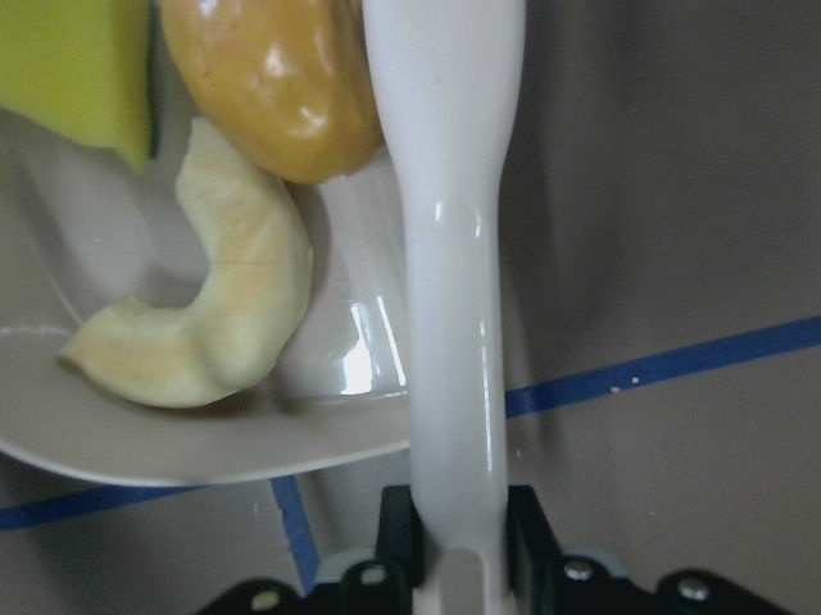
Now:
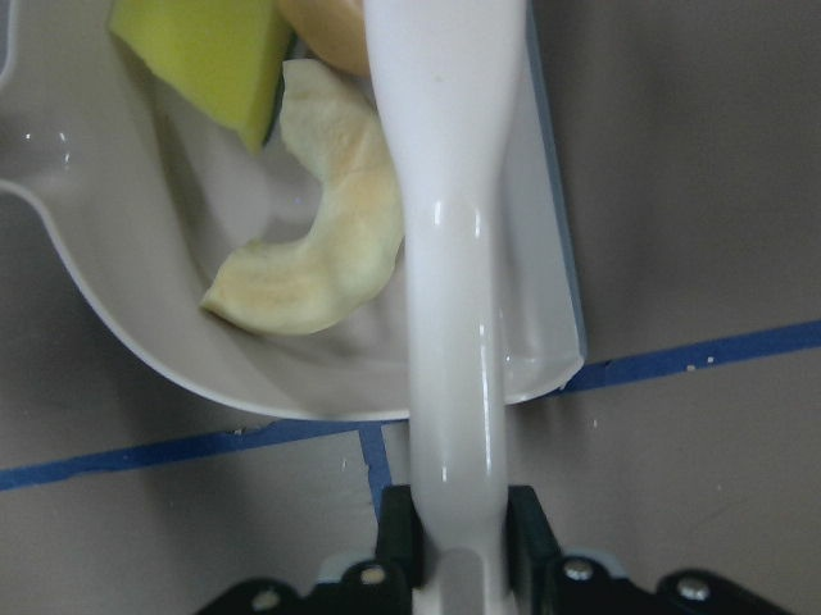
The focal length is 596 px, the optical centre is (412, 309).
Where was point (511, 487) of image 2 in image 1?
on the gripper
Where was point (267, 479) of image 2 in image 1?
[170, 532]
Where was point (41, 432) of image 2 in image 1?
out of view
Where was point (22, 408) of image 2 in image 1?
out of view
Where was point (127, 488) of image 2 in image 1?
[16, 549]
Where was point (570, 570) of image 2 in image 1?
on the gripper
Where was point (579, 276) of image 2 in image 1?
hidden
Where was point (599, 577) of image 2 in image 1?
on the gripper
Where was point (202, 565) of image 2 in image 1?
out of view
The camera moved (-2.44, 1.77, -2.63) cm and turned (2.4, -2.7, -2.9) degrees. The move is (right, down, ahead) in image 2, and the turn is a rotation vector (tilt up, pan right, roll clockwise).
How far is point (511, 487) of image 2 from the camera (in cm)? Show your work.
Match in image 1: it moves with the camera, so can't triangulate
Depth by eye ≈ 15.5 cm
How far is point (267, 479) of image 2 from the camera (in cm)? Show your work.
Match in image 1: (170, 532)
Lens distortion: small
Corrected for the turn = (170, 532) rotated by (-2.4, 2.7, 2.9) degrees = (187, 545)
Disparity in x = 187 − 267 = -80 px
Pixels from centre = 187 − 412 = -225 px
Depth = (focal length × move right − pixels from centre × move ahead) ÷ disparity = (596 × (-2.44) − (-225) × (-2.63)) ÷ (-80) = (-1454.24 − 591.75) ÷ (-80) = -2045.99 ÷ (-80) = 25.6 cm
